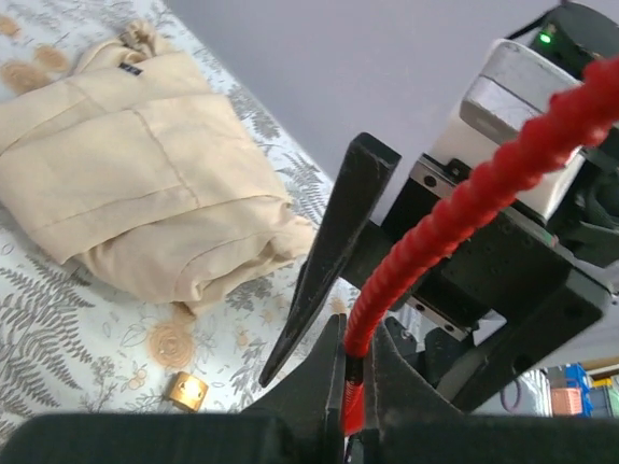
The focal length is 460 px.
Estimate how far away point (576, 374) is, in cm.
367.5
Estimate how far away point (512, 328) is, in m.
0.200
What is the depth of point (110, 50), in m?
0.466
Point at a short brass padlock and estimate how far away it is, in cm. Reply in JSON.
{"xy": [188, 388], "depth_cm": 40.2}
